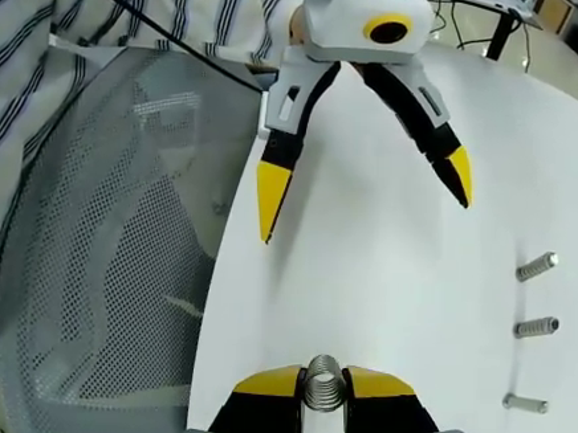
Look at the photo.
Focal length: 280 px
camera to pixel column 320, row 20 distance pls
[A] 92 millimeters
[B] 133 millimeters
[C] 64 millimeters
B
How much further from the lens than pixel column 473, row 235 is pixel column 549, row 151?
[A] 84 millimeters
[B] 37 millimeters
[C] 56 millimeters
B
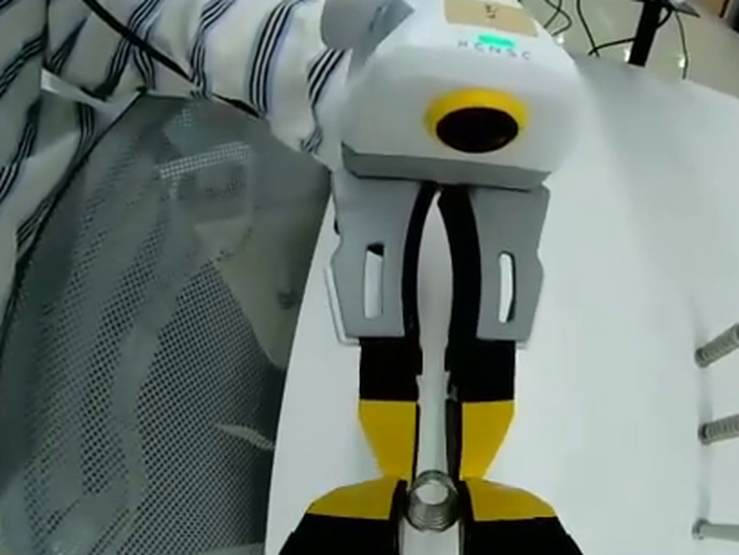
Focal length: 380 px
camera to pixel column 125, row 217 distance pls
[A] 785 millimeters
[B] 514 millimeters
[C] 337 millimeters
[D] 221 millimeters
D
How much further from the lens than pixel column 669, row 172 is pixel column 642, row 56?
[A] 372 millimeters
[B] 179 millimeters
B
